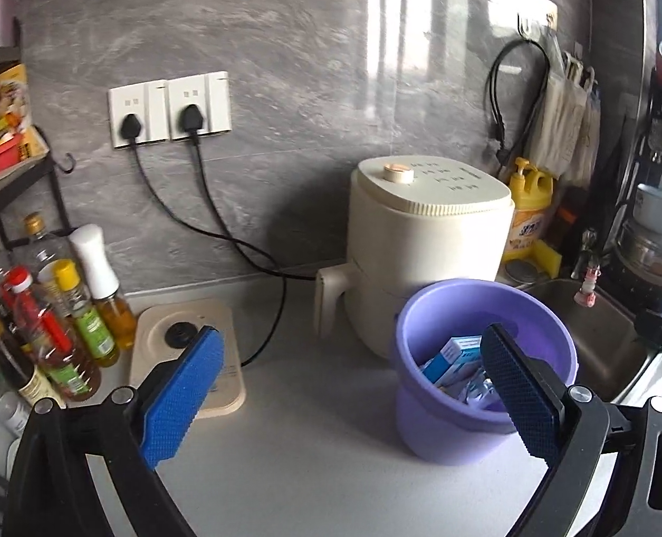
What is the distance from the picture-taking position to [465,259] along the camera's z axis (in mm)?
359

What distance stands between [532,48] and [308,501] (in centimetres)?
84.9

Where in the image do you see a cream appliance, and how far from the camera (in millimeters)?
(425, 248), 343 millimeters

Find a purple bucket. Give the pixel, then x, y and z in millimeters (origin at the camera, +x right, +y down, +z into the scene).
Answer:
(449,422), at (93, 127, 231)

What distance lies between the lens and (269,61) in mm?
374

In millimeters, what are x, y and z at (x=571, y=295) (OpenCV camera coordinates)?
(574, 80, 626)

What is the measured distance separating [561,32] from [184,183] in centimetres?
84.3

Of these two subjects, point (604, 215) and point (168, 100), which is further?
point (604, 215)

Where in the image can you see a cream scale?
[226,365]

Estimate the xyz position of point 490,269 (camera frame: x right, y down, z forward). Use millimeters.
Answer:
(212, 4, 395)

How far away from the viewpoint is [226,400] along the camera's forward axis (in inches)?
14.78

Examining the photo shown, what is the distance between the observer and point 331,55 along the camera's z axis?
15.48 inches

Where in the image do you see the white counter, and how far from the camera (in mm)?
(298, 469), 328 mm

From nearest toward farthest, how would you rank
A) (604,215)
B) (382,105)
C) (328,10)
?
(328,10) < (382,105) < (604,215)

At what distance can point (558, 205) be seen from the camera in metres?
0.67

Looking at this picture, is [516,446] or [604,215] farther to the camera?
[604,215]

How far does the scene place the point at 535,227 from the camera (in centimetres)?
62.7

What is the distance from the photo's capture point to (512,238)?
0.62m

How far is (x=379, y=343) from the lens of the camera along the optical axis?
17.70 inches

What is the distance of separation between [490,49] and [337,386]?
633 millimetres

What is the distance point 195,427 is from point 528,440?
1.331 ft
